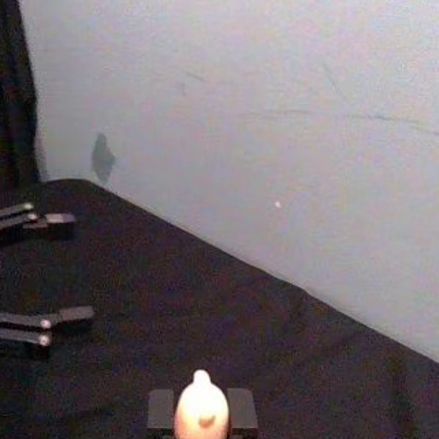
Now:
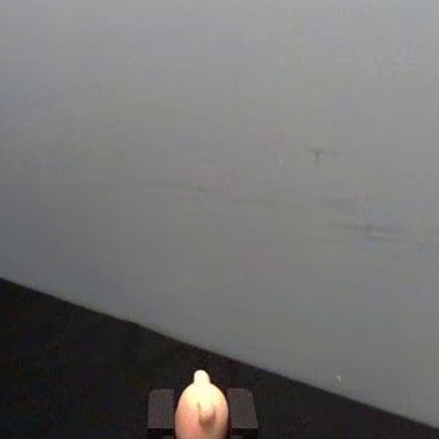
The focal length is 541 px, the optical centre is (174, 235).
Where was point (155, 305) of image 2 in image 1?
[332, 272]
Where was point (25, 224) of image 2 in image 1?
[176, 150]
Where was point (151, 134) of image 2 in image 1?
[382, 49]
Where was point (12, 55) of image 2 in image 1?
out of view
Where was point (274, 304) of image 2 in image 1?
out of view
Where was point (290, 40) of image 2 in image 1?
out of view
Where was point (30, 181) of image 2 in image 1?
[192, 98]
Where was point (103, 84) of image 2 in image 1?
out of view
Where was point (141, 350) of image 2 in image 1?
[311, 326]
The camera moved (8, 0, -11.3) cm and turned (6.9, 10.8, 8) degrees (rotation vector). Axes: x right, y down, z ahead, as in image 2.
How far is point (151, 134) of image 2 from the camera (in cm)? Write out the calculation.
Match in image 1: (382, 49)
Lens distortion: small
Without the rotation = (382, 49) rotated by (-6.9, -10.8, -8) degrees = (246, 108)
Disparity in x = 246 - 151 = 95 px
Pixels from centre = 246 - 174 = 72 px
Depth = (focal length * move right - pixels from centre * move ahead) / disparity = (541 * 8 - 72 * (-11.3)) / 95 = (4328 - (-813.6)) / 95 = 5141.6 / 95 = 54.1 cm
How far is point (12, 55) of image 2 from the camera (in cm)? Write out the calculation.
Match in image 1: out of view, so can't triangulate
Depth ≈ 62.7 cm
